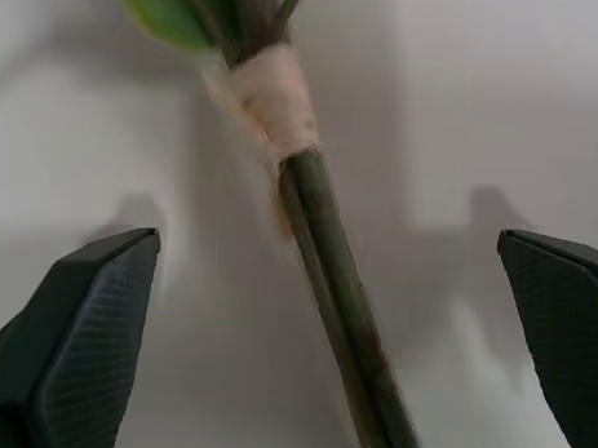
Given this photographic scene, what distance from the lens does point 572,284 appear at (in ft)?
0.256

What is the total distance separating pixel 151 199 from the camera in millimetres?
115

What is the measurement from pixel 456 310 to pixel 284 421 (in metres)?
0.043

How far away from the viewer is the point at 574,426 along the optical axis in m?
0.078

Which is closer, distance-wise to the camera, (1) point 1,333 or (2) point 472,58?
(1) point 1,333

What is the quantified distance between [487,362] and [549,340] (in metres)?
0.025

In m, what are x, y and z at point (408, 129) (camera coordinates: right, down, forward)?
(0.026, -0.023, 0.122)

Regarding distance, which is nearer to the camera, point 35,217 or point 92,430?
point 92,430

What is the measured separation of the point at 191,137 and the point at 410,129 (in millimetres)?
52

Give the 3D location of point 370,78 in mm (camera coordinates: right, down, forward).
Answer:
(17, -36, 124)

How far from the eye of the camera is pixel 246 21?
96 mm

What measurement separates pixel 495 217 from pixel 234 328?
0.064 metres

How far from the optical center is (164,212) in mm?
114

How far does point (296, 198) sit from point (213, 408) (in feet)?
0.147

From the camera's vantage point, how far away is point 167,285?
0.110 metres

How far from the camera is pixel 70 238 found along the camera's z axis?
0.113 meters

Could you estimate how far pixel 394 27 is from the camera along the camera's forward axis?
126mm

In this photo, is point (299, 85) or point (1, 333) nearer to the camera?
point (1, 333)

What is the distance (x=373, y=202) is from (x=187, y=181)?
1.67 inches

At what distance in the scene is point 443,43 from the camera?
0.414 ft

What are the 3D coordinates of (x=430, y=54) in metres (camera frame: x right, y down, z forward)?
(0.033, -0.042, 0.125)
